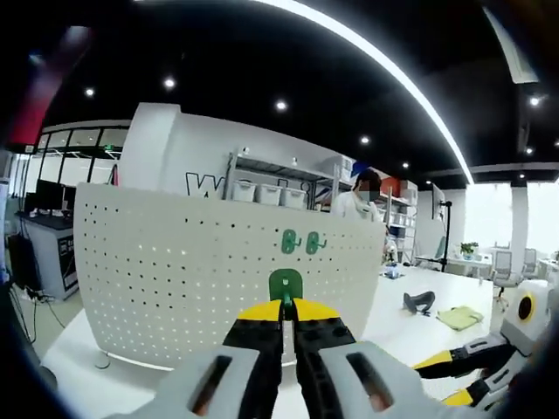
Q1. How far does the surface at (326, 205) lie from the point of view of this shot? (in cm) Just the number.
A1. 308.1

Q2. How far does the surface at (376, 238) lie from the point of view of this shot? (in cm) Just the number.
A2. 43.8

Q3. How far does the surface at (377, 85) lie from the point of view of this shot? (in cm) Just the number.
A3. 185.5

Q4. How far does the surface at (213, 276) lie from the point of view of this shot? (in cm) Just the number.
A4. 27.8

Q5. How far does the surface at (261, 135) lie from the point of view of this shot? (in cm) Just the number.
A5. 284.3

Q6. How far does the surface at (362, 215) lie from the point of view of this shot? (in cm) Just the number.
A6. 163.7

